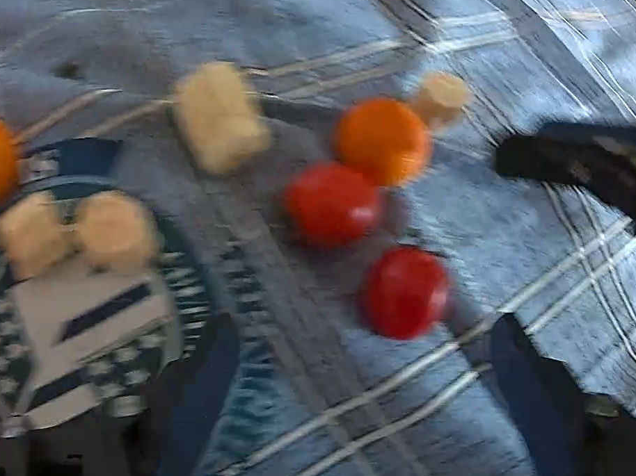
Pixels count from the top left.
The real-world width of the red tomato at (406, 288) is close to 30 millimetres.
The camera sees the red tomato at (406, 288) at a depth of 144 millimetres.
